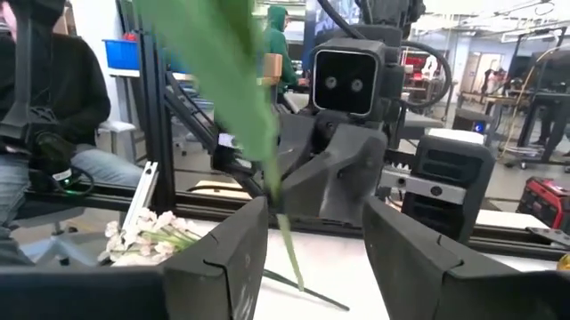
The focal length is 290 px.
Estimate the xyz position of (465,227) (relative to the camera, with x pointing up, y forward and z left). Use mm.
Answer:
(-39, 172, -106)

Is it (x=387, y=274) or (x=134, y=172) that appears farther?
(x=134, y=172)

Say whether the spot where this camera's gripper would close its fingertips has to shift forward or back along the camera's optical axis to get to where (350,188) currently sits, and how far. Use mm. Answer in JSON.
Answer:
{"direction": "forward", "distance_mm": 42}

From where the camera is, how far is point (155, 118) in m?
0.484

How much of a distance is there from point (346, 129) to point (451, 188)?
2.70 inches

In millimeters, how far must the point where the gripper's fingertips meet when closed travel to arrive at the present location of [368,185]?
55

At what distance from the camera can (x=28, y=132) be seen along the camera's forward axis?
1.711 ft

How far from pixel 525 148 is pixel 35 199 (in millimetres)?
4588

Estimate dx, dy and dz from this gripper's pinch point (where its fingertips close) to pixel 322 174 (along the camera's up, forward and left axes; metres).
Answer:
(0.012, 0.026, -0.005)

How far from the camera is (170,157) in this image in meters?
0.517

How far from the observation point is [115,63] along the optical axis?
1.983 m

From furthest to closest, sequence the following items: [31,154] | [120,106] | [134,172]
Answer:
[120,106] > [134,172] > [31,154]

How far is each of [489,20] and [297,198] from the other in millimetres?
4848

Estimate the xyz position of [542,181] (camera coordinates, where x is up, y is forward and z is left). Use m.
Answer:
(-0.154, 2.155, -1.913)

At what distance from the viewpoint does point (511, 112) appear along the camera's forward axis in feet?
12.148

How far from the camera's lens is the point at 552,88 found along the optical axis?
3.426 meters

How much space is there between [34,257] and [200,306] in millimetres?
1845

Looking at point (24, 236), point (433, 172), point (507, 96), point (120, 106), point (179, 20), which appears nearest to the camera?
point (179, 20)

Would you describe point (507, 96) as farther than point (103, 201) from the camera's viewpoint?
Yes

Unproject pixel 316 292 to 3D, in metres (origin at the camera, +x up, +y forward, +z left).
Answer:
(-0.177, 0.386, -0.037)

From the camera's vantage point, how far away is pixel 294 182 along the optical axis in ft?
0.418

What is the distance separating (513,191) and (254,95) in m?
3.650

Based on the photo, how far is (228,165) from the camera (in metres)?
0.230

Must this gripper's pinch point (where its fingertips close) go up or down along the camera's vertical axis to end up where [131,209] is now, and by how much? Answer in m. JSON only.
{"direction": "down", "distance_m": 0.061}

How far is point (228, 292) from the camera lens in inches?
2.38

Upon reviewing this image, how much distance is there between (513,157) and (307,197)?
4468mm

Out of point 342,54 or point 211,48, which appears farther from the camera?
point 342,54
